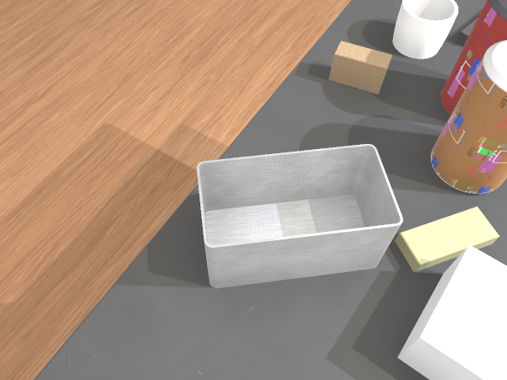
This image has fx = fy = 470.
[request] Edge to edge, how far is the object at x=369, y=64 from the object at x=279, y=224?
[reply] About 5 inches
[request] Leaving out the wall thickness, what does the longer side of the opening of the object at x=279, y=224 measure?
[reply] About 5 inches
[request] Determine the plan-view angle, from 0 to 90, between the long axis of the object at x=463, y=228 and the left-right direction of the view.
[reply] About 21 deg
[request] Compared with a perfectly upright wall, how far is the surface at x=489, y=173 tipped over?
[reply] About 0 deg
